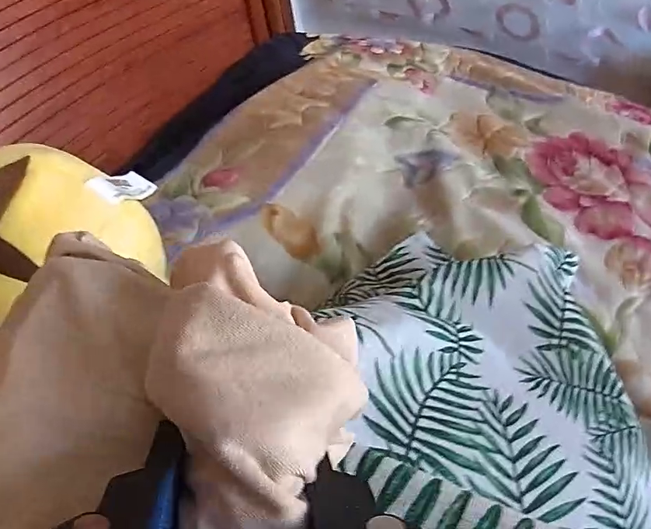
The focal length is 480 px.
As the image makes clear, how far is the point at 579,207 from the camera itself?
604 mm

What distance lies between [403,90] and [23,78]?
0.619 m

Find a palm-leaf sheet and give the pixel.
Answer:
[493,408]

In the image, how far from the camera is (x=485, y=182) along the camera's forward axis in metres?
0.645

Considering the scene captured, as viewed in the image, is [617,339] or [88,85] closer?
[617,339]

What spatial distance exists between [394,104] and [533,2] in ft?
3.078

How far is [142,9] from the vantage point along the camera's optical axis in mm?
657

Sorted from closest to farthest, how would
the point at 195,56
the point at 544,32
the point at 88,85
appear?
the point at 88,85 < the point at 195,56 < the point at 544,32

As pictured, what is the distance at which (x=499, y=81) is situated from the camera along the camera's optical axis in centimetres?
87.2

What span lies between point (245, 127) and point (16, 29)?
362 millimetres

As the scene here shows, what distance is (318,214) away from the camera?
57.9 cm

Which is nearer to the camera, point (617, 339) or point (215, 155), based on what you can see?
point (617, 339)

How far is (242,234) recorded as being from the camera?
539 mm

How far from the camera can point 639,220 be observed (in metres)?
0.583

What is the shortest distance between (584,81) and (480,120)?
907 millimetres

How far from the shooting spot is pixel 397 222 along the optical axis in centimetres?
57.8

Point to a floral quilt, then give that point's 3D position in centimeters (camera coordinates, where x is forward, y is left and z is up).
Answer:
(554, 158), at (68.6, -36.1, 16.9)

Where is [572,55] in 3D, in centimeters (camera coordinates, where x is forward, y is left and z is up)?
(132.3, -82.2, 68.4)

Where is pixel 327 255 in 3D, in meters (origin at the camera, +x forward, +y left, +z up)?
(0.534, -0.002, 0.010)
